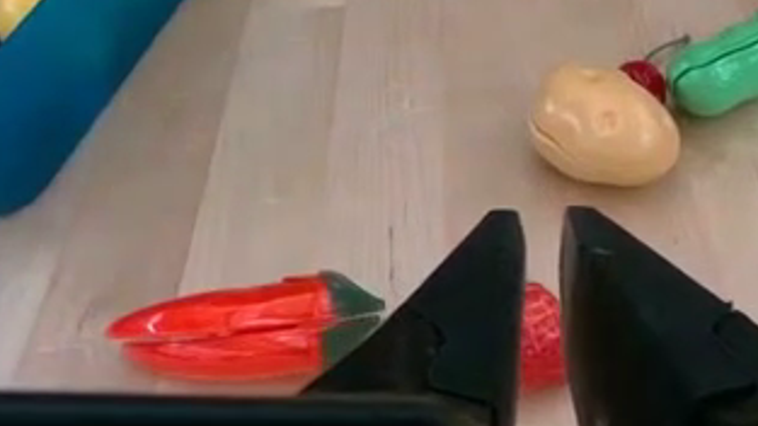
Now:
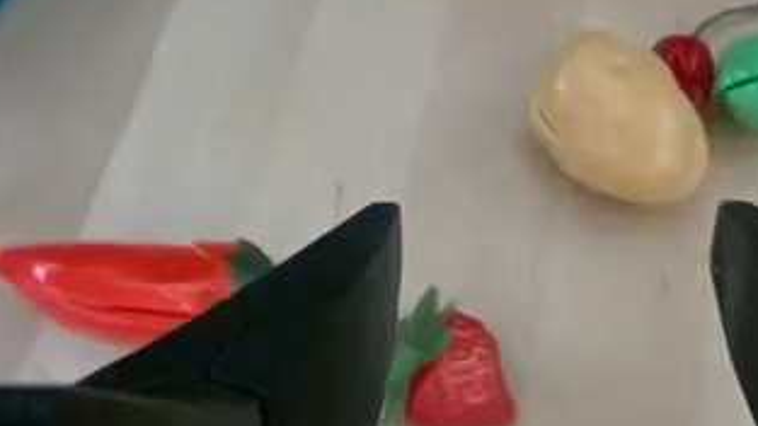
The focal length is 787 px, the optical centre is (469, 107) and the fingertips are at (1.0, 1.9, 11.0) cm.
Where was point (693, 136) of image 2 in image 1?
[665, 123]
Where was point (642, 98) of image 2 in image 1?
[618, 99]
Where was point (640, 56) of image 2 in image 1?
[606, 70]
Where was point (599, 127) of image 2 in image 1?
[590, 130]
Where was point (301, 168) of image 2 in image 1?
[355, 210]
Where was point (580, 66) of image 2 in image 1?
[561, 86]
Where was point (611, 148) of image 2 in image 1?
[603, 136]
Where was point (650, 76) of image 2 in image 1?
[618, 81]
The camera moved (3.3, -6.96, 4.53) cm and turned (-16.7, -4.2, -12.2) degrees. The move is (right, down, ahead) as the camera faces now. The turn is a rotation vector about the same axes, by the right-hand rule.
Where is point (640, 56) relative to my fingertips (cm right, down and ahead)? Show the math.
In image 1: (606, 70)
Lens distortion: small
Without the rotation = (606, 70) rotated by (16.7, 4.2, 12.2) degrees = (706, -131)
Parallax in y = -131 - 56 = -187 px
Pixels from centre = -131 - 107 = -238 px
Depth = (focal length * move down - pixels from centre * move ahead) / parallax = (787 * (-6.96) - (-238) * 4.53) / (-187) = (-5477.52 - (-1078.14)) / (-187) = -4399.38 / (-187) = 23.5 cm
Right of the camera = (x - centre x) * depth / focal length = (640 - 469) * 23.5 / 787 = 5.1 cm
Down from the camera = (y - centre y) * depth / focal length = (56 - 107) * 23.5 / 787 = -1.5 cm
From the fingertips = (right, down, depth) - fingertips = (5.1, -1.5, 23.5) - (1.0, 1.9, 11.0) = (4.1, -3.4, 12.5) cm
Between the fingers? no
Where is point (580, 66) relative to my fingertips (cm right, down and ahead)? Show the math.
In image 1: (561, 86)
Lens distortion: small
Without the rotation = (561, 86) rotated by (16.7, 4.2, 12.2) degrees = (654, -124)
Parallax in y = -124 - 66 = -190 px
Pixels from centre = -124 - 107 = -231 px
Depth = (focal length * move down - pixels from centre * move ahead) / parallax = (787 * (-6.96) - (-231) * 4.53) / (-190) = (-5477.52 - (-1046.43)) / (-190) = -4431.09 / (-190) = 23.3 cm
Right of the camera = (x - centre x) * depth / focal length = (580 - 469) * 23.3 / 787 = 3.3 cm
Down from the camera = (y - centre y) * depth / focal length = (66 - 107) * 23.3 / 787 = -1.2 cm
From the fingertips = (right, down, depth) - fingertips = (3.3, -1.2, 23.3) - (1.0, 1.9, 11.0) = (2.3, -3.1, 12.3) cm
Between the fingers? no
